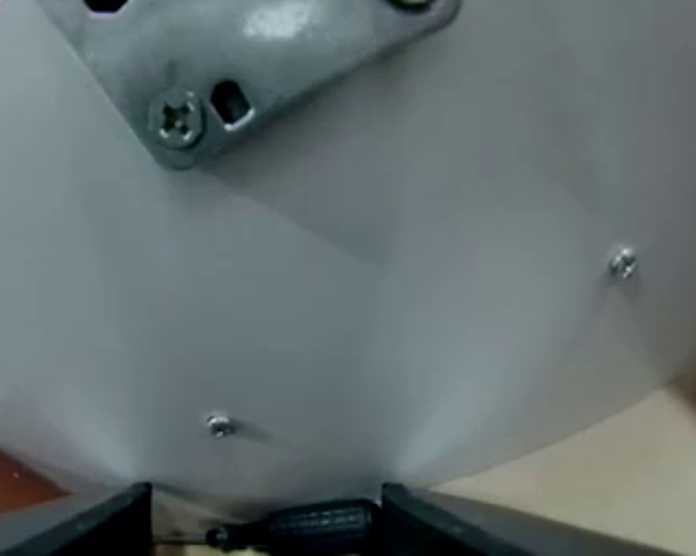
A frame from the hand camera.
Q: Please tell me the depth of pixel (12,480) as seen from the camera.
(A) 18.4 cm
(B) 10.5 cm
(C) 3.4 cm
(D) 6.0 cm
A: (D) 6.0 cm
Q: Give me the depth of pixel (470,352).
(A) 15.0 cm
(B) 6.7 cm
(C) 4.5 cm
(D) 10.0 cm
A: (B) 6.7 cm
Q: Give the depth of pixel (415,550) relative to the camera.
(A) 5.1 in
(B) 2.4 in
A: (B) 2.4 in
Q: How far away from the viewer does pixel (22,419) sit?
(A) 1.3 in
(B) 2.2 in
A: (B) 2.2 in
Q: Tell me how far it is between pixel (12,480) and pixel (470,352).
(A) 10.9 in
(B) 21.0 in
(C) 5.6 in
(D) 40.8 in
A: (C) 5.6 in
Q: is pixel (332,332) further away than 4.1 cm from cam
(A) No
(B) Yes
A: (B) Yes
